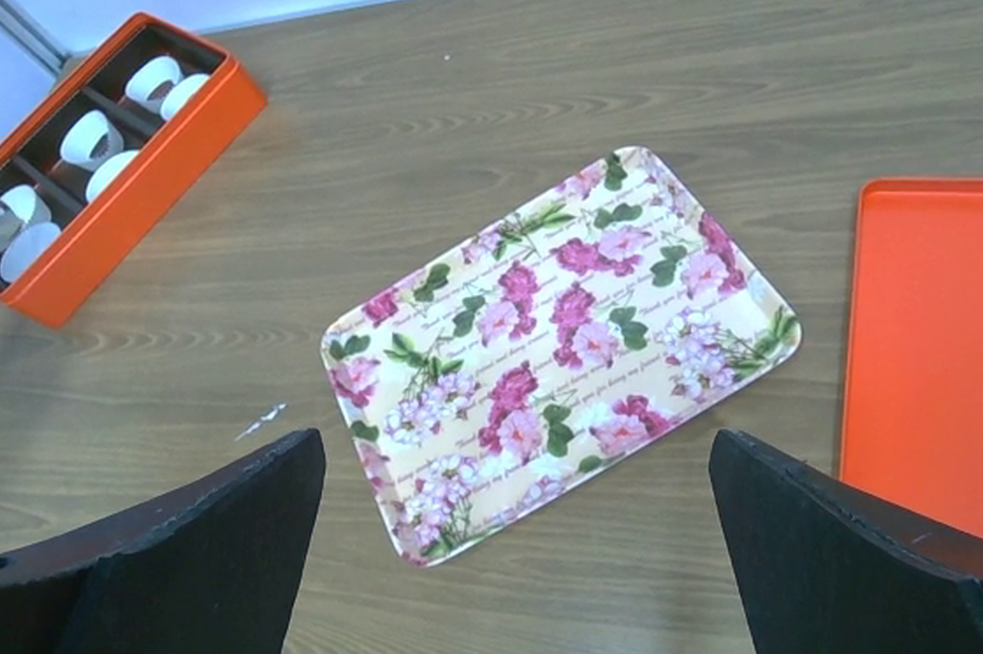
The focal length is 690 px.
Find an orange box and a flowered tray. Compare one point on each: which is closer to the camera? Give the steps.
Orange box: at (102, 229), depth ≈ 64.4 cm
Flowered tray: at (598, 317), depth ≈ 48.4 cm
Comparison: 48.4 < 64.4
Closer: flowered tray
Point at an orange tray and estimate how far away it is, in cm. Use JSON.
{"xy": [957, 378], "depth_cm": 40.0}
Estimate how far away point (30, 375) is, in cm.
64.4
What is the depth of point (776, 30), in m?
0.551
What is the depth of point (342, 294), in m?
0.570
